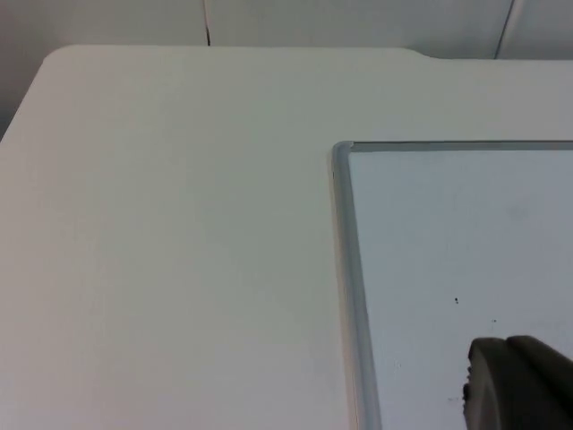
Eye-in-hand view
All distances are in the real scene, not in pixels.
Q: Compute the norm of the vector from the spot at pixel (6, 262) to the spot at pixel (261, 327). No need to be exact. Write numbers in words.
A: Twenty-four centimetres.
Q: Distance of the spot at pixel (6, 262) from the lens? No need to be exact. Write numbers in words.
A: Forty-nine centimetres.
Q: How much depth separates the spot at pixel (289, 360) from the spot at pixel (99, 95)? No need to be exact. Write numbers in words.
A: Twenty-three centimetres.
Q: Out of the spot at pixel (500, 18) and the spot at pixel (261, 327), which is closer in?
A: The spot at pixel (261, 327).
